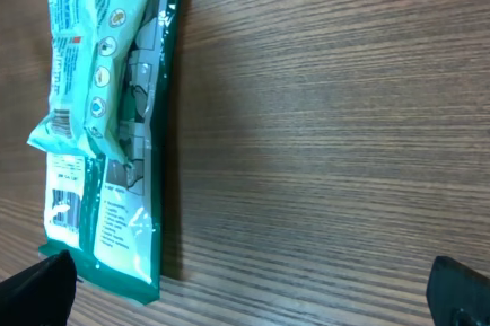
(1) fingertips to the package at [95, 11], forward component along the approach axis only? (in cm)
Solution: about 17.2 cm
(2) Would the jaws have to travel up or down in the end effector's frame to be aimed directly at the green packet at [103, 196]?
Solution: down
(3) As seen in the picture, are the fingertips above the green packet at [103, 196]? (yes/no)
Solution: no
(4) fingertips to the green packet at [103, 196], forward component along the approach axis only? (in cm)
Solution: about 15.7 cm
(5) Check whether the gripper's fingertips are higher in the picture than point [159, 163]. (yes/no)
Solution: no
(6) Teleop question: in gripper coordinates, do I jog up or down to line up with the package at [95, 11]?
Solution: up
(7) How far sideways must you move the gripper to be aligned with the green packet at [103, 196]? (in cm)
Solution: 11.1 cm left
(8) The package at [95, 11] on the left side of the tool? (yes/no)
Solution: yes
